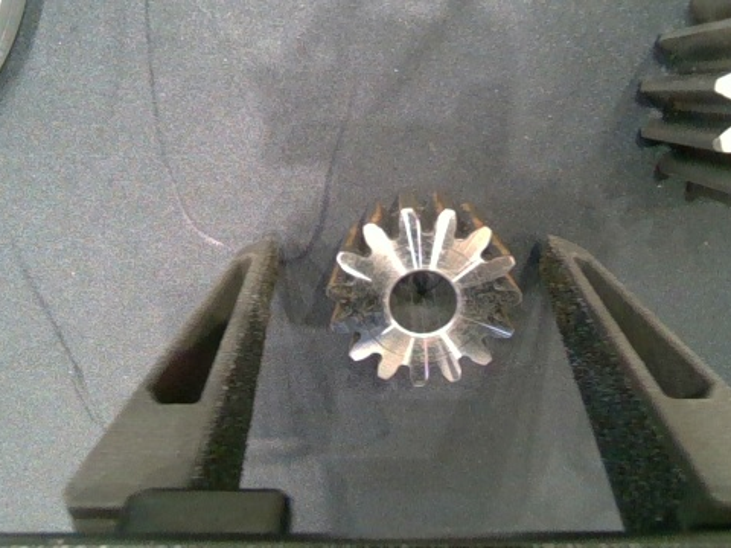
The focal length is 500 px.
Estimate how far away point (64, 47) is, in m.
0.12
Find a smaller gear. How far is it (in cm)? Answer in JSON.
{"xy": [425, 294], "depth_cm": 10.9}
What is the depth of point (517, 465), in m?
0.15
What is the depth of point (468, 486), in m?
0.15
